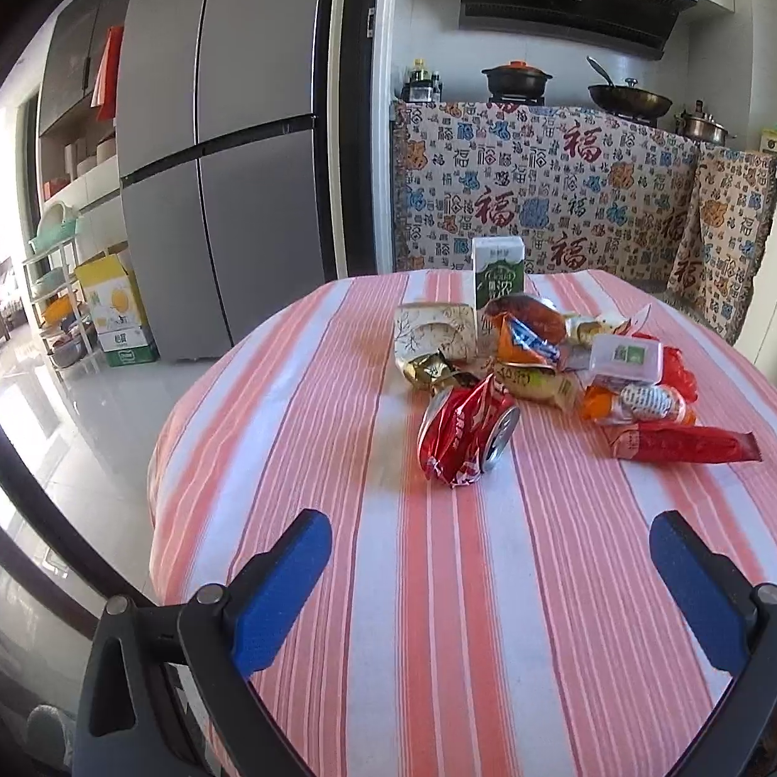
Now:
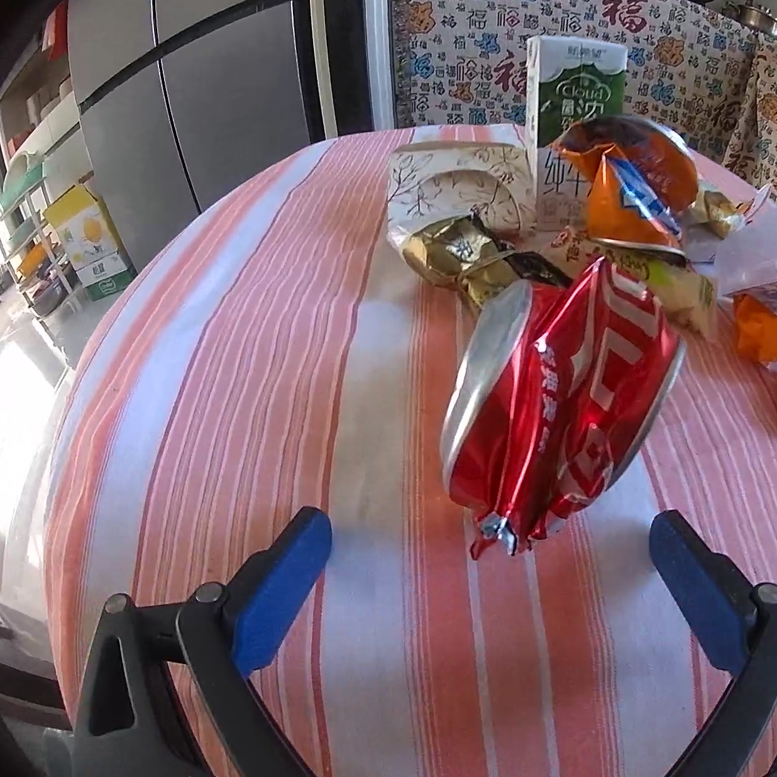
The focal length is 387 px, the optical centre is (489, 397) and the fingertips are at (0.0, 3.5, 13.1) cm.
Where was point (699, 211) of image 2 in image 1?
[573, 338]
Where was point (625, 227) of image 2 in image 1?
[516, 355]
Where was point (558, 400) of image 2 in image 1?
[464, 431]
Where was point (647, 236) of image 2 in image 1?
[529, 360]
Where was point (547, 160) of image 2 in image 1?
[482, 316]
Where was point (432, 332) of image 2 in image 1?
[417, 410]
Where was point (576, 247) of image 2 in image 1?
[492, 368]
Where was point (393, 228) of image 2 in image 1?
[398, 357]
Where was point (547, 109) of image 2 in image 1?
[480, 287]
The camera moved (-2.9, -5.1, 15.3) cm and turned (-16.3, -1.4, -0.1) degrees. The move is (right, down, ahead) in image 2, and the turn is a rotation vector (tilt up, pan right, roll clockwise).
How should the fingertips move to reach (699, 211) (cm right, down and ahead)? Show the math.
In image 1: (573, 338)
Lens distortion: too large to triangulate
Depth ≈ 17.3 cm
Right of the camera ≈ 11.6 cm
Down from the camera ≈ -10.3 cm
From the fingertips = (right, down, depth) - fingertips = (11.6, -10.3, 17.3) - (0.0, 3.5, 13.1) = (11.6, -13.8, 4.2) cm
Between the fingers? no
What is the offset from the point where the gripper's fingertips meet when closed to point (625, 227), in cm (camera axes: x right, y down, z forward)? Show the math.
In image 1: (516, 355)
Lens distortion: too large to triangulate
Depth ≈ 14.8 cm
Right of the camera ≈ 5.9 cm
Down from the camera ≈ -7.4 cm
From the fingertips = (right, down, depth) - fingertips = (5.9, -7.4, 14.8) - (0.0, 3.5, 13.1) = (5.9, -10.9, 1.7) cm
Between the fingers? no
